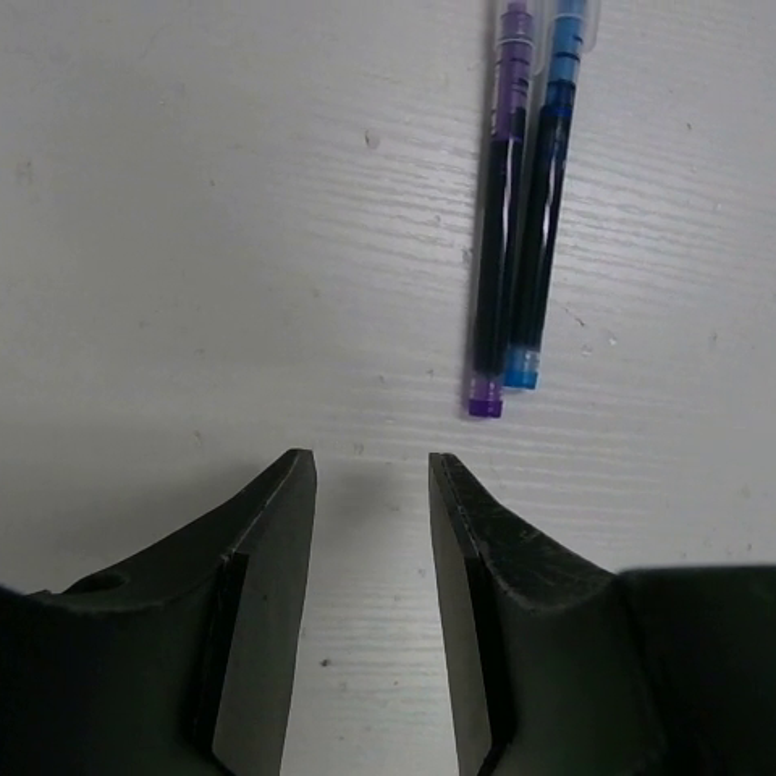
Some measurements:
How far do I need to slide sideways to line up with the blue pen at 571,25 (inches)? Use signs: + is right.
2.2
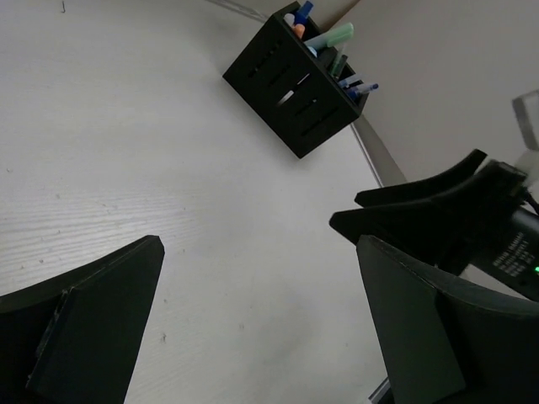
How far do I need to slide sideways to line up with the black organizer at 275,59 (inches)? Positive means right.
0.5
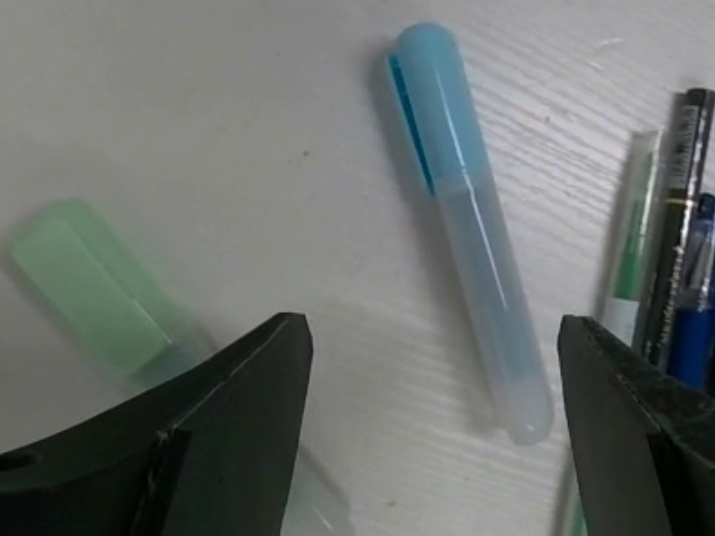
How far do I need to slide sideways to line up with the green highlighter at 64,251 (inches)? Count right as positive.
-3.5
